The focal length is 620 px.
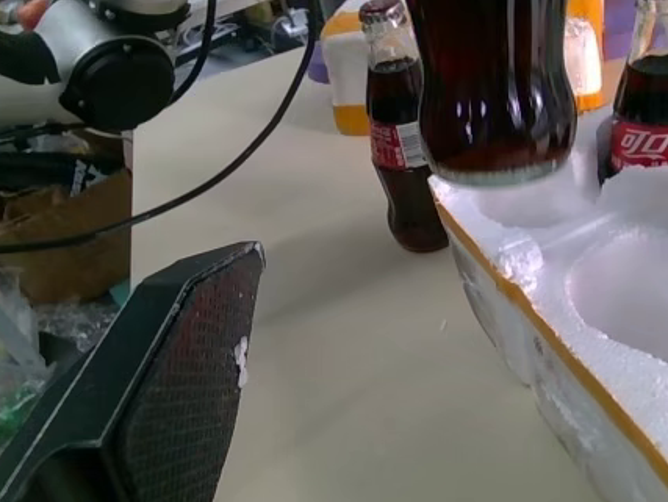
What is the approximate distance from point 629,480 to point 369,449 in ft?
0.458

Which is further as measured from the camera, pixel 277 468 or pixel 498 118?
pixel 277 468

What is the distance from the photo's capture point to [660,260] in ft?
0.880

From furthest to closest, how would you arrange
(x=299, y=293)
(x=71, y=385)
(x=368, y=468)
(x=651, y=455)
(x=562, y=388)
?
(x=299, y=293), (x=368, y=468), (x=562, y=388), (x=651, y=455), (x=71, y=385)

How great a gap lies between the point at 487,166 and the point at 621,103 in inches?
5.62

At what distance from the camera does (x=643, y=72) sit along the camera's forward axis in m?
0.296

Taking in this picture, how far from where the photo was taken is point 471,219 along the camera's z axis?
30.9cm

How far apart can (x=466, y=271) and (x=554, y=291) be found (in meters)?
0.078

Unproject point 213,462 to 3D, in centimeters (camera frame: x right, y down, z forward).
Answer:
(-1.5, 2.6, 7.9)

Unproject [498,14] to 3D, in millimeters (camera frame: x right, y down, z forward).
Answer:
(51, -74, 185)

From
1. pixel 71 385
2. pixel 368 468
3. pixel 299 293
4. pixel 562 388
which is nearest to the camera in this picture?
pixel 71 385

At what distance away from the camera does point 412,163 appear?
0.390 meters

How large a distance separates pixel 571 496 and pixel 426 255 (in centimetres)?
19.7

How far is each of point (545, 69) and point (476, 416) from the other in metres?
0.195

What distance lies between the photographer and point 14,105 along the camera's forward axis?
1.154 feet

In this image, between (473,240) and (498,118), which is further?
(473,240)

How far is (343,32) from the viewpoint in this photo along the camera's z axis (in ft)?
1.751

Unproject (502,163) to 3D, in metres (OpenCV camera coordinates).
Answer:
(0.060, -0.031, 0.214)

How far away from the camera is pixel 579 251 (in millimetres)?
274

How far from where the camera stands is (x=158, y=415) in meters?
0.066

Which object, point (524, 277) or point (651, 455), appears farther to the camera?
point (524, 277)

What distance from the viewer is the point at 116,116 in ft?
1.223

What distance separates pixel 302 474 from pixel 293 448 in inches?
0.71
